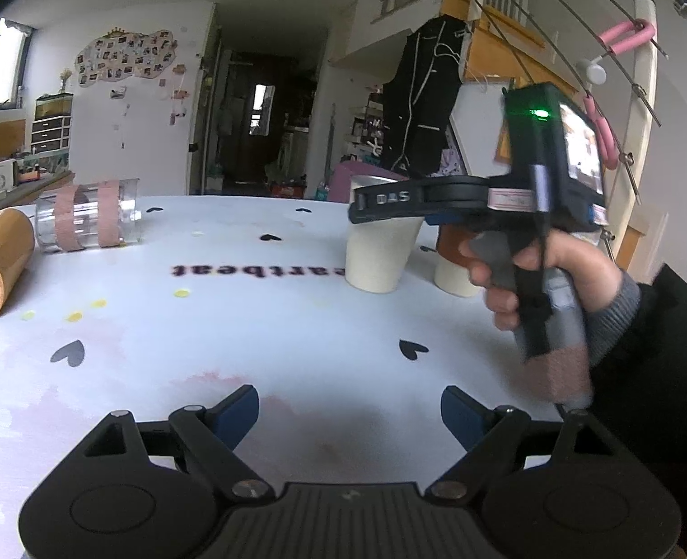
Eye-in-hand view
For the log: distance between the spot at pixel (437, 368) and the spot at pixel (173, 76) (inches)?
Approx. 108 inches
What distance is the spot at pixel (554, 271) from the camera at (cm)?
Approx. 17 centimetres
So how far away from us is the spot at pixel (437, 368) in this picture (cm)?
Approx. 22 centimetres
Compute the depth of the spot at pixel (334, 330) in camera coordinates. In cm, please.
Approx. 25 centimetres
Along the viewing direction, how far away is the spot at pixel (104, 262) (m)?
Approx. 0.28 metres
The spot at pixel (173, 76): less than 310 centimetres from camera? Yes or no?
Yes
